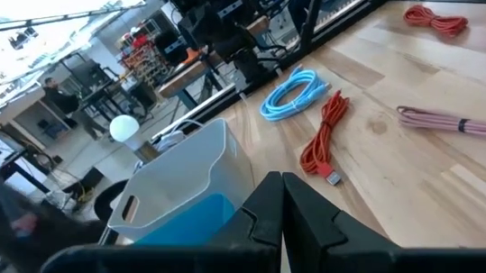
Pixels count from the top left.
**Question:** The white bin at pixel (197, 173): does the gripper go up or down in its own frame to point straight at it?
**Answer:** down

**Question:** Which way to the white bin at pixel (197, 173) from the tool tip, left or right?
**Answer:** left

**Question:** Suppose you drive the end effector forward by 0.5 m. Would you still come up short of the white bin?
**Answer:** no

